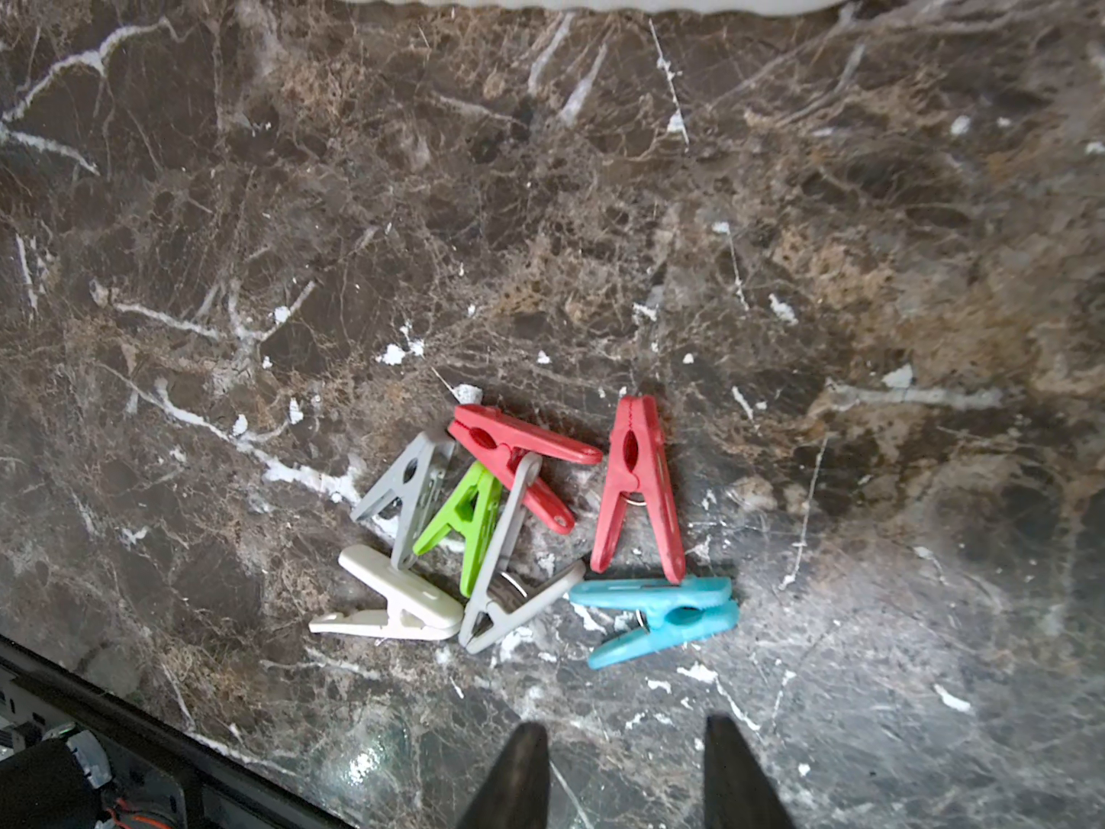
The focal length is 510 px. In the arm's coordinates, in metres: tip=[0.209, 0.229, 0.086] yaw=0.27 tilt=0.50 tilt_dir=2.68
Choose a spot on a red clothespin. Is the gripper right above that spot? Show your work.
Red clothespin: pixel (638, 443)
Where the gripper would land: (709, 605)
Gap right in the image ~ -0.023 m
Gap up in the image ~ 0.046 m
Image right, in the arm's axes = (cos(yaw), sin(yaw)) = (cos(0.27), sin(0.27)) = (0.964, 0.267)
Image up, in the arm's axes = (-sin(yaw), cos(yaw)) = (-0.267, 0.964)
Move = gap right * image right + gap up * image up = -0.023 * (0.964, 0.267) + 0.046 * (-0.267, 0.964) = (-0.034, 0.038) m
New position = tip + move = (0.209, 0.229) + (-0.034, 0.038) = (0.175, 0.267) m
Distance to move = sqrt((-0.034)**2 + 0.038**2) = 0.051 m
Lined up (within 0.02 m)? 0.051 >= 0.02, so no
